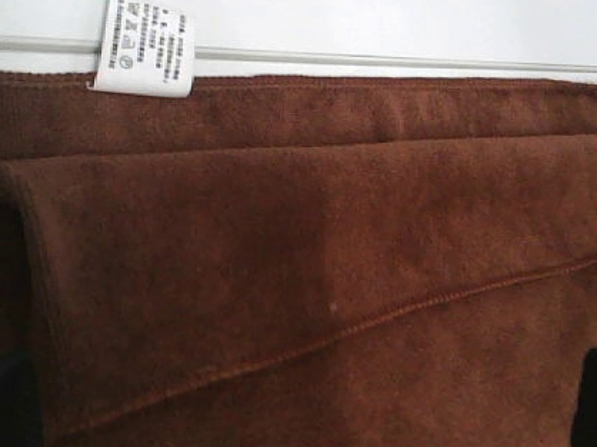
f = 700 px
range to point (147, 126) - 0.213 metres
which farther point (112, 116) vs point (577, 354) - point (577, 354)
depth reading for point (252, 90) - 0.229 metres
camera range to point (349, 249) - 0.234 metres
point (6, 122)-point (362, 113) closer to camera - point (6, 122)
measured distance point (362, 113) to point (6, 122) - 0.119 metres
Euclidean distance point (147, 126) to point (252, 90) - 0.037 metres
